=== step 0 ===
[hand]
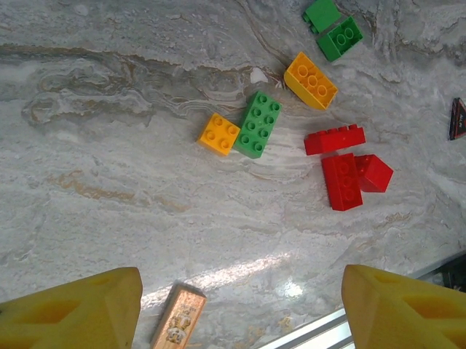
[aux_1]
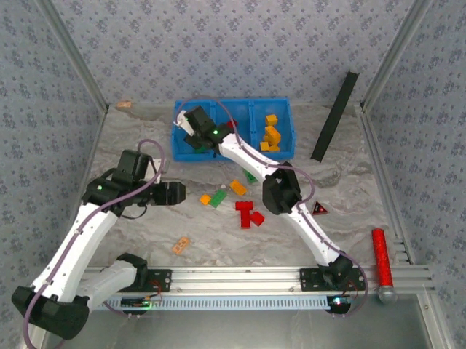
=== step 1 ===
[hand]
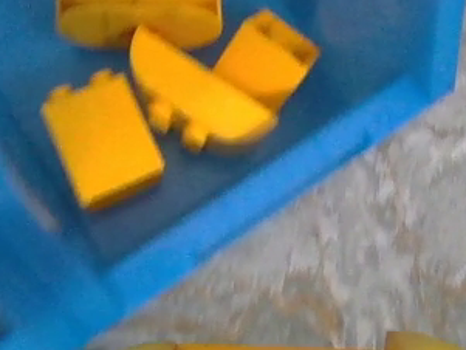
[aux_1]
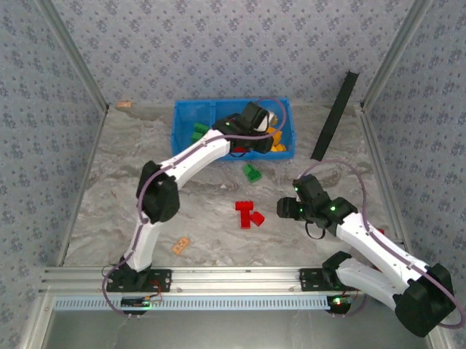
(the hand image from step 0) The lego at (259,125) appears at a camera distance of 12 inches.
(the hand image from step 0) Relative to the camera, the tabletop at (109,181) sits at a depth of 10 inches.
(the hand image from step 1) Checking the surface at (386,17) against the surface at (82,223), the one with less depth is the surface at (386,17).
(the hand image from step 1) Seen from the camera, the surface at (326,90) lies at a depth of 10 inches.
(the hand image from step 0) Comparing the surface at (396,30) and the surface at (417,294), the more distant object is the surface at (396,30).
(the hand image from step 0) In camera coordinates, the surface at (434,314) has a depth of 3 inches.
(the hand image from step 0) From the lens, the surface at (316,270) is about 13 inches away.
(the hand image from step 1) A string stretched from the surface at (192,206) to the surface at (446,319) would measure 5 inches.
